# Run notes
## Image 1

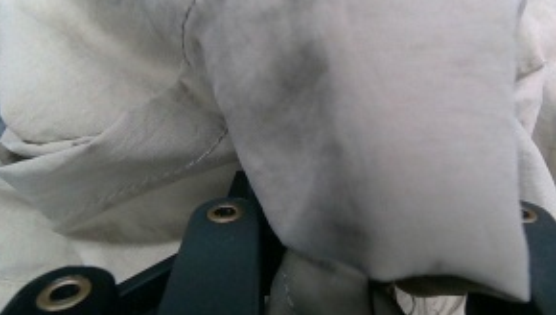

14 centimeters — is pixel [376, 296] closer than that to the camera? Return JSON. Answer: {"result": true}
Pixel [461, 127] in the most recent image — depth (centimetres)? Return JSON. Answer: {"result_cm": 6.2}
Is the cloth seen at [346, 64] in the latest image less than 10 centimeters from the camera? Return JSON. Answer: {"result": true}
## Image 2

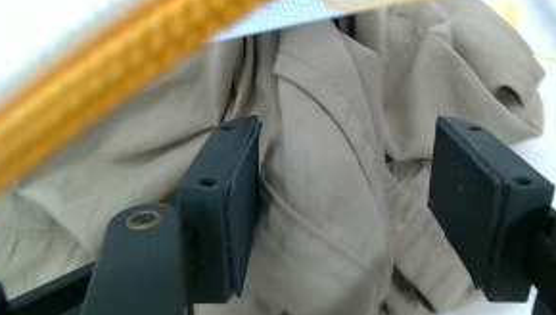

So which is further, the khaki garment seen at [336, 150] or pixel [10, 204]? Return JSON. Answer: {"result": "pixel [10, 204]"}
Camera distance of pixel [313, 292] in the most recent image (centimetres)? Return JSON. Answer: {"result_cm": 9.2}
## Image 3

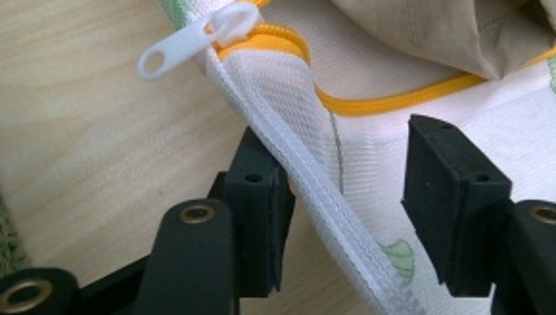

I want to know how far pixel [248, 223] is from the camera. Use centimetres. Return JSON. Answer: {"result_cm": 8.0}
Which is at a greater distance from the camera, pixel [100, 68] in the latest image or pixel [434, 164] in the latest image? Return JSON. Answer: {"result": "pixel [100, 68] in the latest image"}
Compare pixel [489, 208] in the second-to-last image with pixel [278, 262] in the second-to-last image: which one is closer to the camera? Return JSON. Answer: {"result": "pixel [489, 208] in the second-to-last image"}
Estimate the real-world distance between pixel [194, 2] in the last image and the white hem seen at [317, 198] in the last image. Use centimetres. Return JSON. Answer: {"result_cm": 5.2}
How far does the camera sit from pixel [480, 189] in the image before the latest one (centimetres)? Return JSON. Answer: {"result_cm": 7.7}
